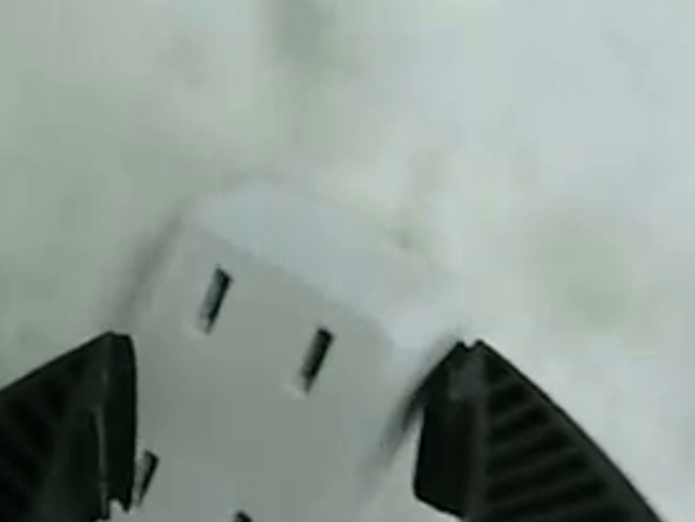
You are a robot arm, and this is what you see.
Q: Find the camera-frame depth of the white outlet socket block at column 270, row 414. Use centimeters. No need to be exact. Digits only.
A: 14
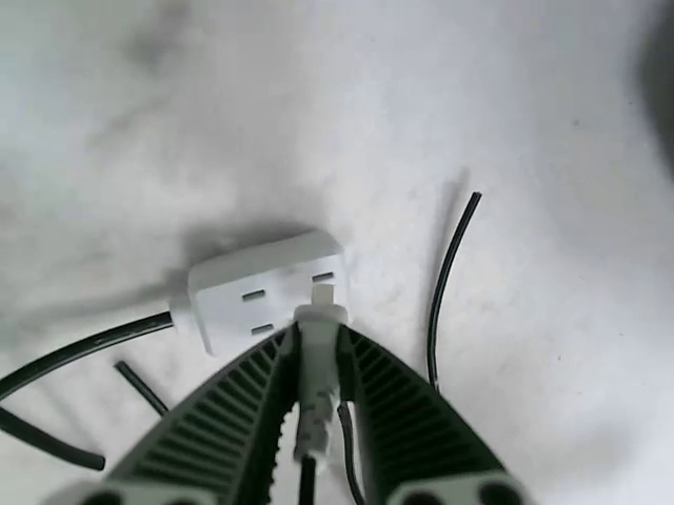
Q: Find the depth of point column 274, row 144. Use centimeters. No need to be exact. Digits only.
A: 15
